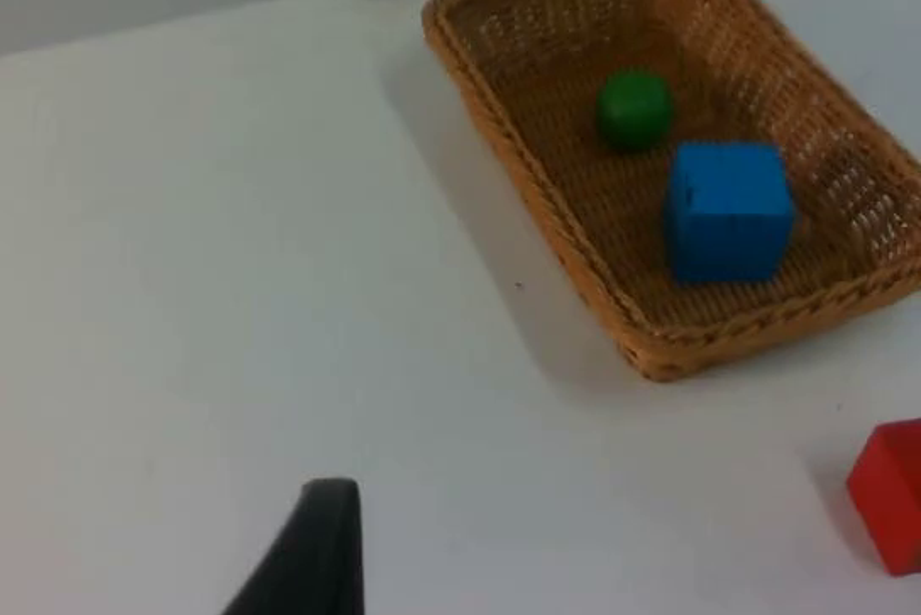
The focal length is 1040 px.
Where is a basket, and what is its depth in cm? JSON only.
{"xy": [515, 146], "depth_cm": 53.8}
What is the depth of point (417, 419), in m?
0.509
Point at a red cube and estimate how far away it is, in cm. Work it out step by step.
Pixel: (894, 493)
Endpoints: (883, 424), (883, 568)
Span in pixels = 568 - 424 = 144 px
Physical span ≈ 6.4 cm
Distance = focal length · physical span / span in pixels = 1040 · 6.4 / 144 = 46.2 cm
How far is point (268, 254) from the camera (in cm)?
58.5
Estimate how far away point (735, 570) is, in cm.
45.0
